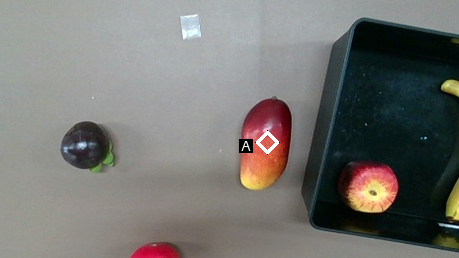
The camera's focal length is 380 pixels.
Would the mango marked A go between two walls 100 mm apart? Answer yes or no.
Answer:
yes
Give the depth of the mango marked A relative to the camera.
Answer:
Roughly 474 mm from the viewpoint.
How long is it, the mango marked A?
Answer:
Probably 115 mm.
